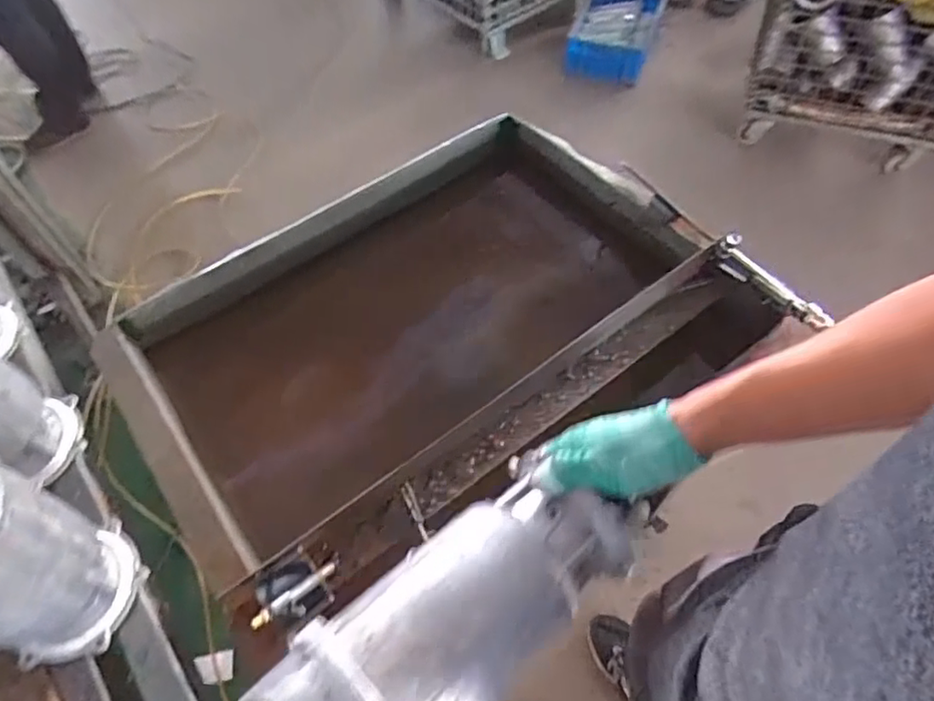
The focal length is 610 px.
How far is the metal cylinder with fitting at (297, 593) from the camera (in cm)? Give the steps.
Endpoints: (250, 628), (336, 561)
True span ≈ 10.3 cm
Span in pixels = sqrt((336 - 250)^2 + (628 - 561)^2) = 109 px
Depth = focal length * true span / span in pixels = 610 * 10.3 / 109 = 57.6 cm
